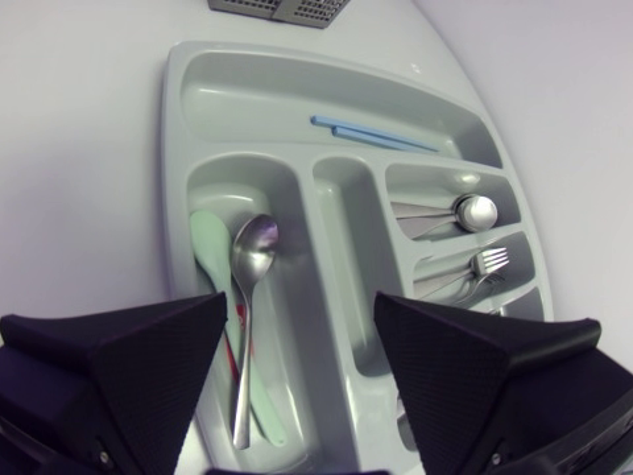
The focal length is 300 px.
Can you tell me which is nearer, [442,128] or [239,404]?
[239,404]

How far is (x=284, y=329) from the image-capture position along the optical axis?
0.529ft

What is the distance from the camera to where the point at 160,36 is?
0.571 ft

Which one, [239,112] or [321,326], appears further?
[239,112]

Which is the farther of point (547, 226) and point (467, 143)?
point (547, 226)

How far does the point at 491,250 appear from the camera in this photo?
0.286 m

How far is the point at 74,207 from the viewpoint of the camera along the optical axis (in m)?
0.120

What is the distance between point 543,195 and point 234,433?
2.135 ft

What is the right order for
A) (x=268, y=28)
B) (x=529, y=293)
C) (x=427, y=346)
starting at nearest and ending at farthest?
(x=427, y=346)
(x=268, y=28)
(x=529, y=293)

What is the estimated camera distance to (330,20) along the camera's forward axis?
10.73 inches

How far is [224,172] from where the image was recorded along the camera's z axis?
0.150m

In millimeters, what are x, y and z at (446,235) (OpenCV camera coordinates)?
(128, -1, 276)

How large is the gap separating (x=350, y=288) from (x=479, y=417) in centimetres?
14.1

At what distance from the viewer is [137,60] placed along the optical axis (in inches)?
6.28

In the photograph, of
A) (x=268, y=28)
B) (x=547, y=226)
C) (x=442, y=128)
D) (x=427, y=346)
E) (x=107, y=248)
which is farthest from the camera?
(x=547, y=226)

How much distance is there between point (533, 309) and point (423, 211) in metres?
0.189

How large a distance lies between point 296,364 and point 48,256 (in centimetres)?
14.7

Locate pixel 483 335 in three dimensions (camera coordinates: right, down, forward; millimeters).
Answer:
(33, 20, 51)

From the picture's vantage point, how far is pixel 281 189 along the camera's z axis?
16.0 centimetres

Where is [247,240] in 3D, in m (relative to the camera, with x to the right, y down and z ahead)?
(-0.036, 0.002, 0.155)

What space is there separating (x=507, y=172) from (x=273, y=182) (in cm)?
28.9

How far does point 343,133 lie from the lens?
235mm

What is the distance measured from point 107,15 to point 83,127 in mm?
125
